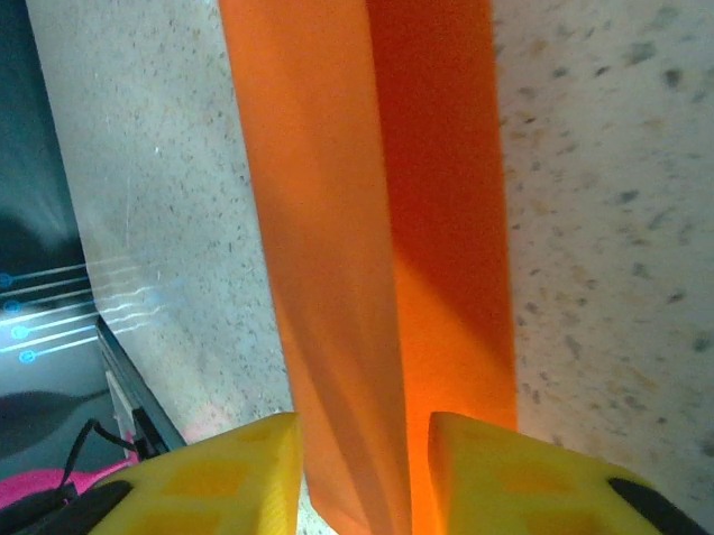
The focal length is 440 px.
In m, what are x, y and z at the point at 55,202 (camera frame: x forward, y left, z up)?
(0.561, 0.387, 0.084)

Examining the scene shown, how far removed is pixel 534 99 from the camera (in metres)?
0.074

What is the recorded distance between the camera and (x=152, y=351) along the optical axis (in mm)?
363

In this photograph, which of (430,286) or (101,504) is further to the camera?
(430,286)

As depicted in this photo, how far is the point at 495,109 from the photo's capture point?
0.262 ft

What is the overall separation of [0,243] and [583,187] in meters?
0.668

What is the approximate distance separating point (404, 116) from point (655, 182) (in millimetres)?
43

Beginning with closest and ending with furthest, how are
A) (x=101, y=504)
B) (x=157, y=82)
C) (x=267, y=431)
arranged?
(x=101, y=504), (x=267, y=431), (x=157, y=82)

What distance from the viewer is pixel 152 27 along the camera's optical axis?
203 mm

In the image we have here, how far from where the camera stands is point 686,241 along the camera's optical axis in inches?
2.43

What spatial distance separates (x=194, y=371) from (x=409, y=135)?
0.240 metres

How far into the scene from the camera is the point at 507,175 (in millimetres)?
81

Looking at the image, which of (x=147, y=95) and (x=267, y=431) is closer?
(x=267, y=431)

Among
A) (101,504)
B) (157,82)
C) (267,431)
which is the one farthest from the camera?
(157,82)

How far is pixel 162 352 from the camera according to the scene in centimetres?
33.4

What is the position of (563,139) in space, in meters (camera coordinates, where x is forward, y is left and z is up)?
(0.072, -0.034, 0.021)

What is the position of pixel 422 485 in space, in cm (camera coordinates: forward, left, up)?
(10.3, -1.6, -5.2)

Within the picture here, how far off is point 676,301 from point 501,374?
0.036m

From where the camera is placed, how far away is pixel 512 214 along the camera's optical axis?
0.082 metres

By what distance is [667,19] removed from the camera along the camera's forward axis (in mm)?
58

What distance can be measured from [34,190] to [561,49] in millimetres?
647

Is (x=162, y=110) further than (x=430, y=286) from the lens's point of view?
Yes

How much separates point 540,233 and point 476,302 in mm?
19
